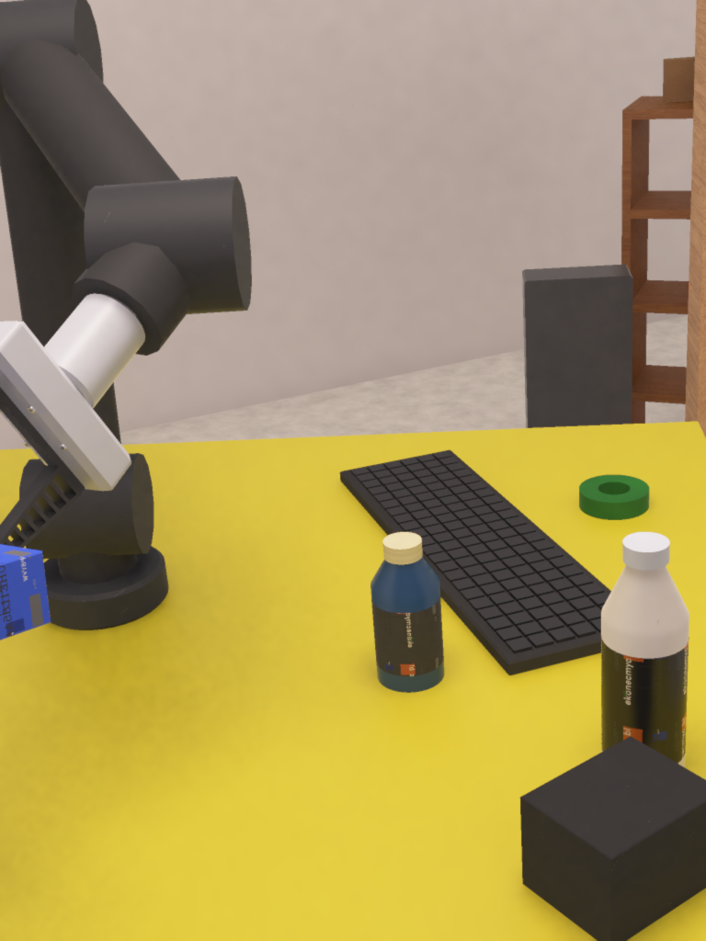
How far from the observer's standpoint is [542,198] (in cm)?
426.2

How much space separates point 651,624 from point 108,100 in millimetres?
546

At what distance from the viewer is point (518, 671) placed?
3.409 ft

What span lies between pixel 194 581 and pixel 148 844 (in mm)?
380

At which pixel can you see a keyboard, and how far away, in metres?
(487,560), 1.190 metres

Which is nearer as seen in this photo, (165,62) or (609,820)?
(609,820)

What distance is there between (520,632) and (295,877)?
1.044 ft

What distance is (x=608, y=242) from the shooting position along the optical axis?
173.77 inches

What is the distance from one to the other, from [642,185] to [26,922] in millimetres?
2250

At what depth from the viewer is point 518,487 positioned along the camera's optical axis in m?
1.375

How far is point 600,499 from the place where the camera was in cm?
128.7

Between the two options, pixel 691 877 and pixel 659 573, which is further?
pixel 659 573

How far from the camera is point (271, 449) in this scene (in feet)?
5.002

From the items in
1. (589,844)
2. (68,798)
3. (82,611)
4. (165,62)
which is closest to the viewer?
(589,844)

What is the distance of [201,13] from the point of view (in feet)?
11.971

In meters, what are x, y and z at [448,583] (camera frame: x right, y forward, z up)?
(0.084, 1.160, -0.101)

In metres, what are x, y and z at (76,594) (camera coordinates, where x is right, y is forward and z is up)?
(-0.242, 1.149, -0.109)

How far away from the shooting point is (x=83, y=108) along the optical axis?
0.958m
